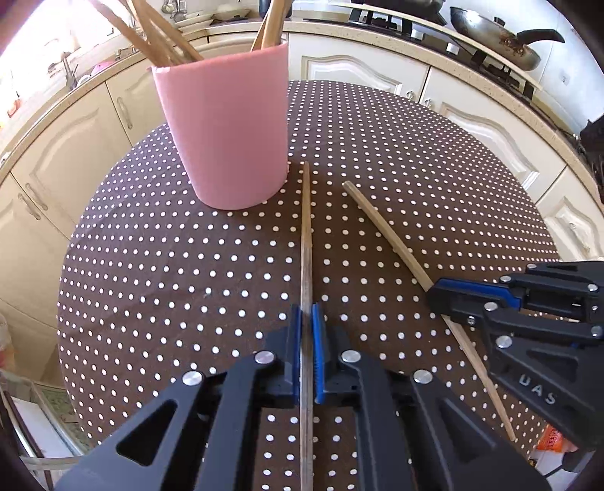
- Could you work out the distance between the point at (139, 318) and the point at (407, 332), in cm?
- around 16.6 cm
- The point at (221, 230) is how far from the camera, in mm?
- around 150 mm
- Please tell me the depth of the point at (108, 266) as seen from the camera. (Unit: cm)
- around 13.2 cm
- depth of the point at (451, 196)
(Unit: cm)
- around 17.9 cm
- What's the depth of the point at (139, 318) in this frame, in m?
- around 0.116 m
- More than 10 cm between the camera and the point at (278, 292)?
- yes
